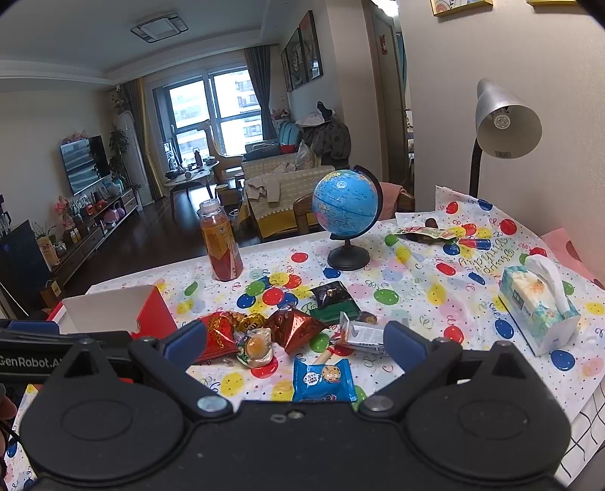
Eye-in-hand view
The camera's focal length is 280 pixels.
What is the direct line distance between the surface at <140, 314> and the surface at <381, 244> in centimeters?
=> Roughly 54.1 centimetres.
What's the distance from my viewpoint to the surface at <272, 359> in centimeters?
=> Roughly 42.7 centimetres.
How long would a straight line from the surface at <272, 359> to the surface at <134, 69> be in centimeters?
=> Roughly 488.1 centimetres.
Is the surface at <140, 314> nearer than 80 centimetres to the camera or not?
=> Yes.
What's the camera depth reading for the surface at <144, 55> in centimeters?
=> Roughly 300.8 centimetres.
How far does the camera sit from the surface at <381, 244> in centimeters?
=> Roughly 66.3 centimetres.
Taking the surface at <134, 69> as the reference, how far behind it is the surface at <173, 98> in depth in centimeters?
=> Roughly 91.7 centimetres.
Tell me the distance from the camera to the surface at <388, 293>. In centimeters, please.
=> Roughly 52.2 centimetres.
